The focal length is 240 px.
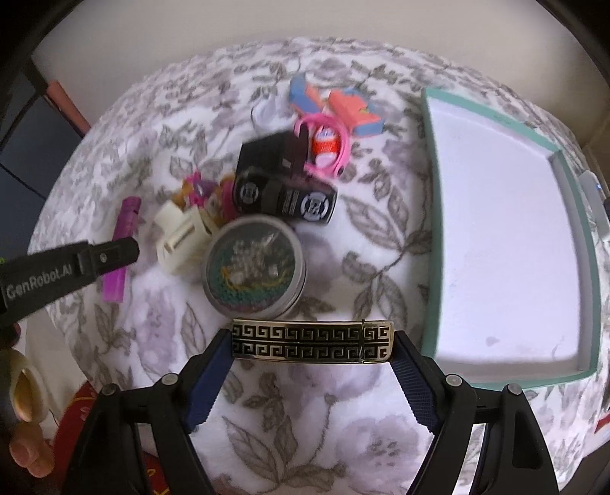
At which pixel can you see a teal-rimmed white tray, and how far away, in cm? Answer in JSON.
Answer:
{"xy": [437, 243], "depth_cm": 14.8}

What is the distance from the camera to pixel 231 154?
0.706 feet

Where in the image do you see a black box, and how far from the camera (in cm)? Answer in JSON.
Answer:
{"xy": [267, 152], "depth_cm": 15.9}

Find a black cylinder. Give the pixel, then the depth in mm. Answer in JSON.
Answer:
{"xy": [286, 198], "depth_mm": 142}

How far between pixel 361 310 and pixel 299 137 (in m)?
0.14

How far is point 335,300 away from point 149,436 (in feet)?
0.70

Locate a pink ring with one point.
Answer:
(324, 145)

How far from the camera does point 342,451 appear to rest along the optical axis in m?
0.13

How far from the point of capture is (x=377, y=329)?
0.339 ft

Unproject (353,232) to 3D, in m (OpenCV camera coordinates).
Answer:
(0.033, -0.027, 0.174)

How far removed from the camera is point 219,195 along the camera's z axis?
0.16m

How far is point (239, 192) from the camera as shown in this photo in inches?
5.58

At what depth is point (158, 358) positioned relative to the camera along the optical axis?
0.16m

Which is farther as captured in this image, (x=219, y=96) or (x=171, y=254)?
(x=219, y=96)

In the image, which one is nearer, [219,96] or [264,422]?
[264,422]

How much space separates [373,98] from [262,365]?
0.988 ft

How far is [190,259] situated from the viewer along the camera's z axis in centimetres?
15.8

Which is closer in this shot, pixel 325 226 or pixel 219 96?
pixel 325 226

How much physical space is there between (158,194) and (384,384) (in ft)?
0.93

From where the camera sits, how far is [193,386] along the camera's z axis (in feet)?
0.22

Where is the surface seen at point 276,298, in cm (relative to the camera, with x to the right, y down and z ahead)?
(-1.9, 1.8, 13.6)
